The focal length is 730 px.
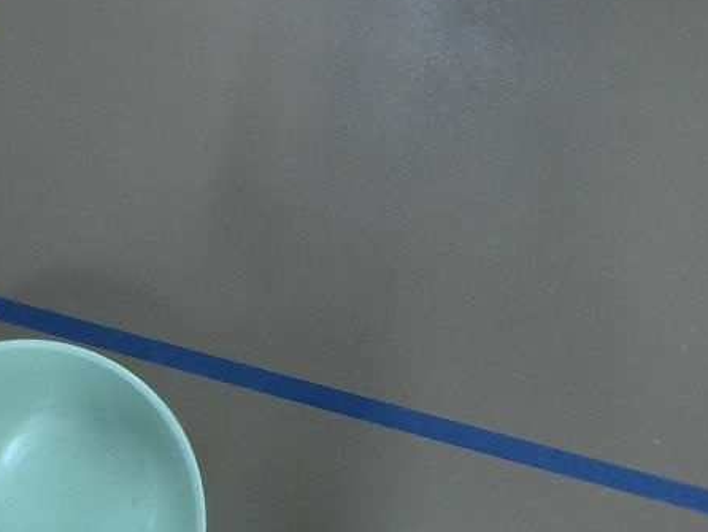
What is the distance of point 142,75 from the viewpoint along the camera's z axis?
13.15 inches

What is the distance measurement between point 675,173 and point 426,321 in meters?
0.13

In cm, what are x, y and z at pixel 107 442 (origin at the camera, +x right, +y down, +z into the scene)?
(-10.5, 7.5, 31.3)

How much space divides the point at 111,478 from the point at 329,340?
0.358 ft

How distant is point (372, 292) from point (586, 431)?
0.365ft

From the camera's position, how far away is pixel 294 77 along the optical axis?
1.100 feet

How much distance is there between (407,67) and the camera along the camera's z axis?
1.104 ft

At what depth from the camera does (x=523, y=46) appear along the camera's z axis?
338mm

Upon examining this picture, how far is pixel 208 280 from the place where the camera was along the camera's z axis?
1.078 feet

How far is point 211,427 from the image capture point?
1.066ft

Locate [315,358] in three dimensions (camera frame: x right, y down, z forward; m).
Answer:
(-0.017, 0.041, 0.328)

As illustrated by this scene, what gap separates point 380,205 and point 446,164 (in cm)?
3.6

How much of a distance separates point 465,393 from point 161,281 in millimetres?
144

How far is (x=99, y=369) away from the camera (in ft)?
0.93

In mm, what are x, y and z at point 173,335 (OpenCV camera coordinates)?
(-80, 31, 327)

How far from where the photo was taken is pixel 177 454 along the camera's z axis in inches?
11.26

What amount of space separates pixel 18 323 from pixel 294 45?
0.584 feet

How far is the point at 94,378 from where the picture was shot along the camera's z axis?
29.2 cm
